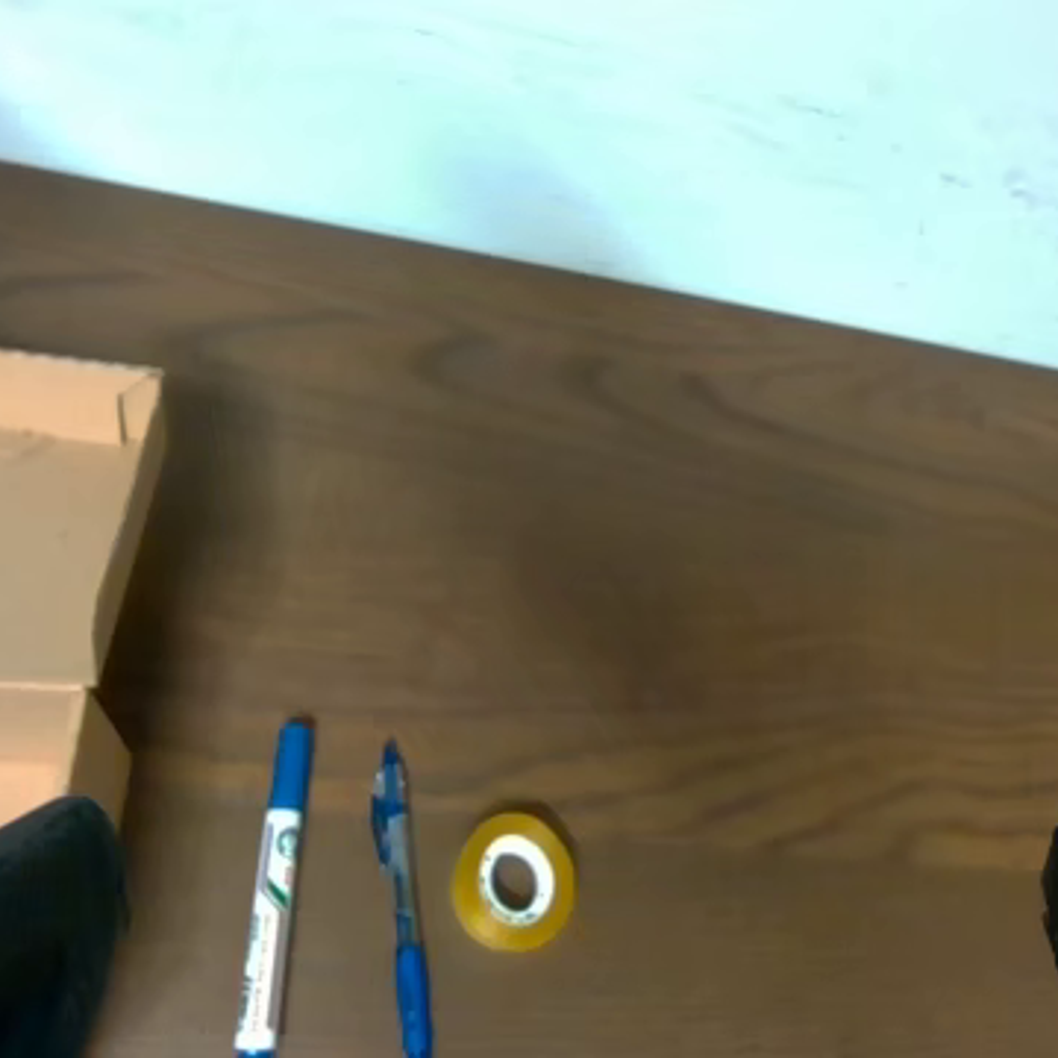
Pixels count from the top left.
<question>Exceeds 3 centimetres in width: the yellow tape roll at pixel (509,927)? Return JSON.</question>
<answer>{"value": true}</answer>
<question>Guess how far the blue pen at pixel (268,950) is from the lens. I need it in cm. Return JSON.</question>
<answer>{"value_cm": 39}</answer>
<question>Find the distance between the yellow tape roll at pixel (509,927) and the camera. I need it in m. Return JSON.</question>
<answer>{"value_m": 0.41}</answer>
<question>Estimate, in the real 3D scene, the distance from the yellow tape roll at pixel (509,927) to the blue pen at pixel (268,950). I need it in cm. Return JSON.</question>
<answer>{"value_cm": 10}</answer>
